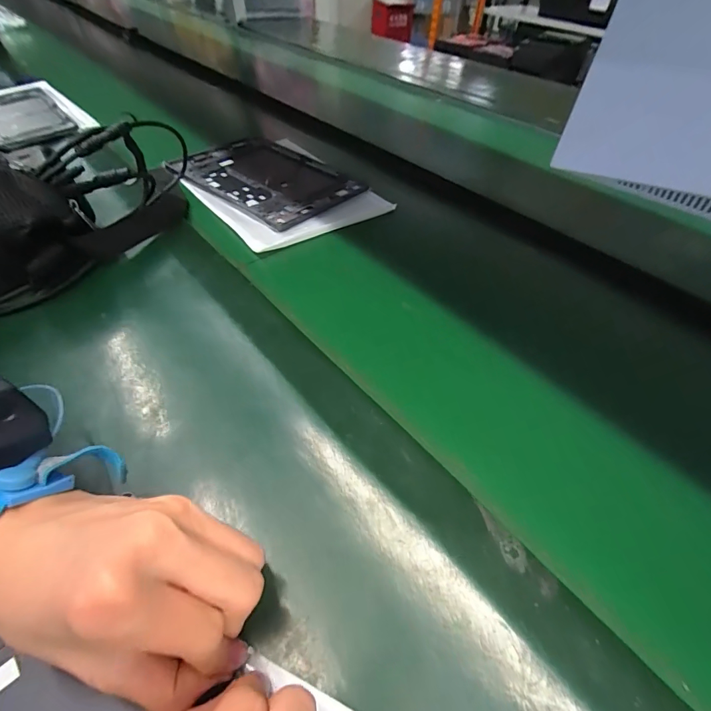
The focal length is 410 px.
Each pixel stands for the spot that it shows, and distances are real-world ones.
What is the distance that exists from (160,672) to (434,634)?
0.434ft

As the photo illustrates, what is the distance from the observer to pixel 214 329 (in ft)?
1.216

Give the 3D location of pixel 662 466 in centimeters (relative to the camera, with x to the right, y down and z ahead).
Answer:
(22.8, 8.2, 30.3)

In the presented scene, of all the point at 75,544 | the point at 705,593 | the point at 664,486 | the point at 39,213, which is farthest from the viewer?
the point at 39,213

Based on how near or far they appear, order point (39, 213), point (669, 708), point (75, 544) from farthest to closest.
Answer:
point (39, 213), point (669, 708), point (75, 544)

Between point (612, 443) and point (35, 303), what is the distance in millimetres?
516

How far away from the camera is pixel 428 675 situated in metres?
0.204

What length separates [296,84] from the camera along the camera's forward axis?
3.382 feet

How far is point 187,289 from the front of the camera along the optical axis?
41.7 centimetres

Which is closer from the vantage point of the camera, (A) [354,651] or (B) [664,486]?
(A) [354,651]

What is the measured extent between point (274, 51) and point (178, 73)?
318 millimetres

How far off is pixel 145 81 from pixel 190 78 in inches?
10.12

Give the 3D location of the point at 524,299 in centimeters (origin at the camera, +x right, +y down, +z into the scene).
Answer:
(21.5, -7.1, 52.0)

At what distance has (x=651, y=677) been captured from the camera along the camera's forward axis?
20.2 cm

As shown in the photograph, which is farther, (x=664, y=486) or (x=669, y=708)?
(x=664, y=486)

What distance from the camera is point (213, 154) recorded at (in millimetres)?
603

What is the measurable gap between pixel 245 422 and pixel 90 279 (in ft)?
0.776

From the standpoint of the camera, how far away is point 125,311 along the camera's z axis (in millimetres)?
400

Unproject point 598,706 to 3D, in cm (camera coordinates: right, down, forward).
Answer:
(11.6, 16.8, 19.6)

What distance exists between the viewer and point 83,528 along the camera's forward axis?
18.0 cm

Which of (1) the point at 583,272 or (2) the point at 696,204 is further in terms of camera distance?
(1) the point at 583,272

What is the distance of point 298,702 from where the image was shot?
0.166 m

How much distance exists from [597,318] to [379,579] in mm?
400
